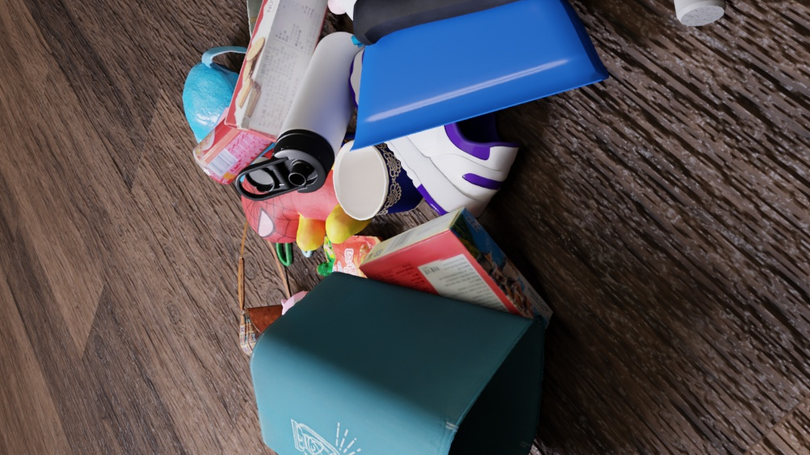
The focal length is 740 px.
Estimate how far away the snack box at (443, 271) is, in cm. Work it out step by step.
Edge pixels: (361, 262), (552, 312)
Physical span parallel to the image plane: about 19.8 cm
Span in pixels = sqrt((552 - 361)^2 + (312 - 262)^2) = 197 px
Depth = focal length * physical span / span in pixels = 740 * 19.8 / 197 = 74.4 cm
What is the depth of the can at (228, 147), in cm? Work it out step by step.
Edge pixels: (255, 131), (210, 178)
Physical span parallel to the image plane: about 8.4 cm
Span in pixels = sqrt((255 - 210)^2 + (178 - 131)^2) = 65 px
Depth = focal length * physical span / span in pixels = 740 * 8.4 / 65 = 95.6 cm
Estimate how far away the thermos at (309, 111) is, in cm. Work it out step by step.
Edge pixels: (352, 35), (252, 200)
Physical span parallel to the image plane: about 21.3 cm
Span in pixels = sqrt((352 - 252)^2 + (200 - 35)^2) = 193 px
Depth = focal length * physical span / span in pixels = 740 * 21.3 / 193 = 81.7 cm
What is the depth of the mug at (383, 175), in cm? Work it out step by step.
Edge pixels: (336, 197), (422, 197)
Physical span parallel to the image plane: about 9.6 cm
Span in pixels = 422 - 336 = 86 px
Depth = focal length * physical span / span in pixels = 740 * 9.6 / 86 = 82.6 cm
